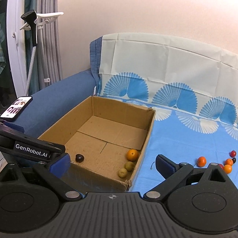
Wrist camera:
The distance separating the thin stem @ (x=151, y=167) and the blue fan-patterned cloth @ (x=178, y=146) is roughly 16.5 centimetres.
Of the blue fan-patterned cloth @ (x=178, y=146) and the thin stem @ (x=151, y=167), the camera is closer to the thin stem.
Depth-wise, of the spot at pixel (x=224, y=66) and the spot at pixel (x=95, y=174), the nearer is the spot at pixel (x=95, y=174).
Comparing how far the spot at pixel (x=43, y=184) and the spot at pixel (x=228, y=149) are from the camera, the nearer is the spot at pixel (x=43, y=184).
Relative to the camera, the spot at pixel (x=207, y=95) sits at a depth of 66.2 centimetres.
